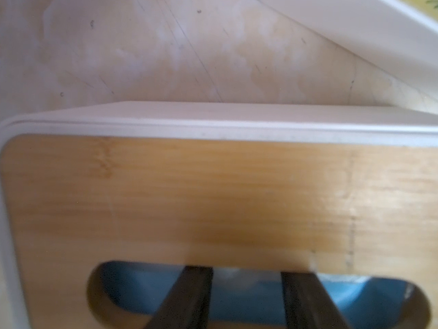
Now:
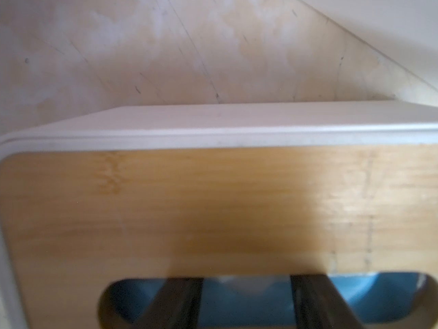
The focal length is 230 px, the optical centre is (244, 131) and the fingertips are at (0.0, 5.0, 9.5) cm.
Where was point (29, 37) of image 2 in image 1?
[63, 73]
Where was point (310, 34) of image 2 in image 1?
[319, 60]
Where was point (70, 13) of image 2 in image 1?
[99, 51]
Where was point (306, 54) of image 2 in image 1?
[317, 79]
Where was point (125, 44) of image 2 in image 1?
[147, 76]
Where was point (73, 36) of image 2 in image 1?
[101, 71]
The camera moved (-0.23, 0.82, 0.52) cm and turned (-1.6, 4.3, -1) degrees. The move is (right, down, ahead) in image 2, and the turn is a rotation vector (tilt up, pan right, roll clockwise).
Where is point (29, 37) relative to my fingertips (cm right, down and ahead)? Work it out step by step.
In image 1: (63, 73)
Lens distortion: small, but non-square pixels can throw off triangulation
Depth ≈ 11.3 cm
Right of the camera ≈ -10.6 cm
Down from the camera ≈ -4.3 cm
Offset = (right, down, depth) - fingertips = (-10.6, -4.3, 11.3) - (0.0, 5.0, 9.5) = (-10.6, -9.3, 1.8) cm
Between the fingers? no
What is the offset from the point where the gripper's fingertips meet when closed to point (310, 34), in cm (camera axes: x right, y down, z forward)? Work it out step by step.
In image 1: (319, 60)
Lens distortion: small, but non-square pixels can throw off triangulation
Depth ≈ 11.5 cm
Right of the camera ≈ 3.3 cm
Down from the camera ≈ -4.5 cm
Offset = (right, down, depth) - fingertips = (3.3, -4.5, 11.5) - (0.0, 5.0, 9.5) = (3.3, -9.5, 2.0) cm
Between the fingers? no
